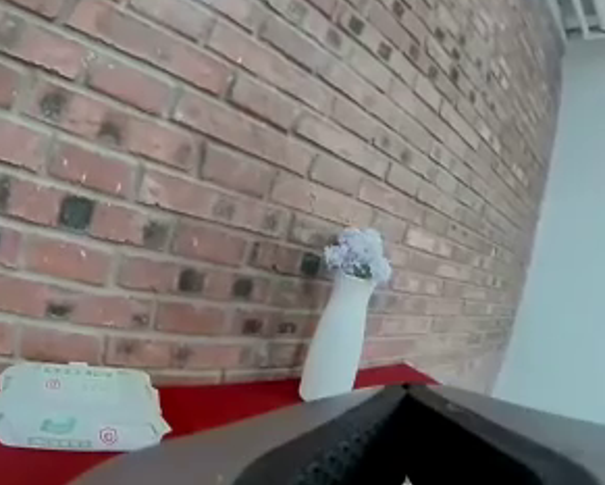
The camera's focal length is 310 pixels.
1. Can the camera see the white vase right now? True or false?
True
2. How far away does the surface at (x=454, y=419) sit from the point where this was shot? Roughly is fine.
~8 centimeters
